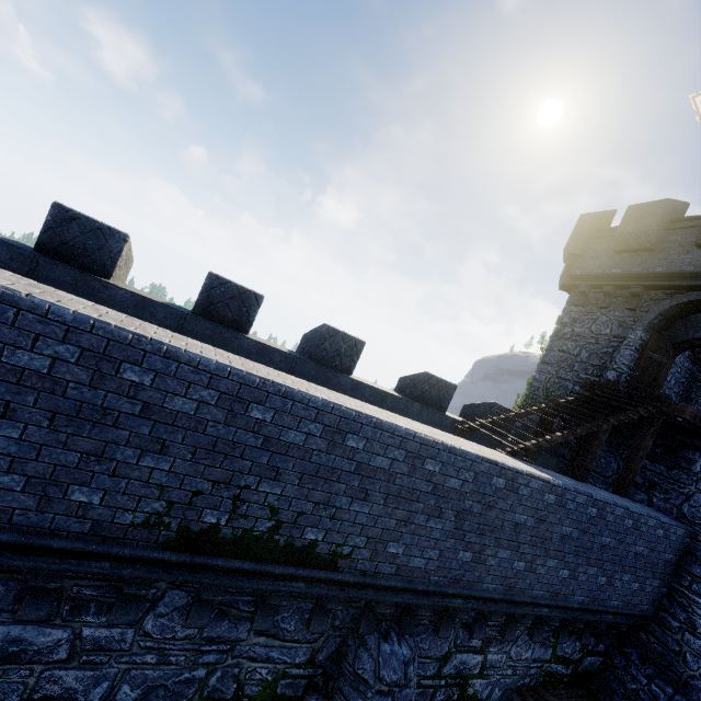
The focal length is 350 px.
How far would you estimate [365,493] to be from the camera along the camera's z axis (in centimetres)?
539

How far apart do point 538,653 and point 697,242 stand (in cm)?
1311

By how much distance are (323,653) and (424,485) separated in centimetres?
366

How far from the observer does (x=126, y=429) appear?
404cm

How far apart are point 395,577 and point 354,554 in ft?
3.34

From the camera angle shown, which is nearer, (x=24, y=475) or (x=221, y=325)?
(x=24, y=475)

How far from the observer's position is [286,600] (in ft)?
17.7

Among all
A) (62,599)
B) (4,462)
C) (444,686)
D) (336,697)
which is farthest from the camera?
(444,686)

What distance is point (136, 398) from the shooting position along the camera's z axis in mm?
4012

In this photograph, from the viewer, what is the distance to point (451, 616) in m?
6.96

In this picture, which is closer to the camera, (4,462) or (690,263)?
(4,462)

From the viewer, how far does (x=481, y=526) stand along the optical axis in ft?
21.2

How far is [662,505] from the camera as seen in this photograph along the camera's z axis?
10.3 meters

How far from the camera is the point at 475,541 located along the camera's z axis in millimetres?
6484

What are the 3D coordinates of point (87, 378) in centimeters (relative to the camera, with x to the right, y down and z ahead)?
(-286, 30, 380)

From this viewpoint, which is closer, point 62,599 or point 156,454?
point 156,454

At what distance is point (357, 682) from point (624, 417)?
341 inches

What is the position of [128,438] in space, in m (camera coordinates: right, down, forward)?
(-2.57, 1.02, 4.06)

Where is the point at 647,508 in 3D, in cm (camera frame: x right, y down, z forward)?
(808, 430, 952)

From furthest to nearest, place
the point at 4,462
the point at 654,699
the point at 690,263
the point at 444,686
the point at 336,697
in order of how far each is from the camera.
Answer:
the point at 690,263 → the point at 654,699 → the point at 444,686 → the point at 336,697 → the point at 4,462

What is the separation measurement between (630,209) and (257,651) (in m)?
17.8

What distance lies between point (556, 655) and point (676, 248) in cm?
1321

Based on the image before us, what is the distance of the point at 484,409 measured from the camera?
1198cm
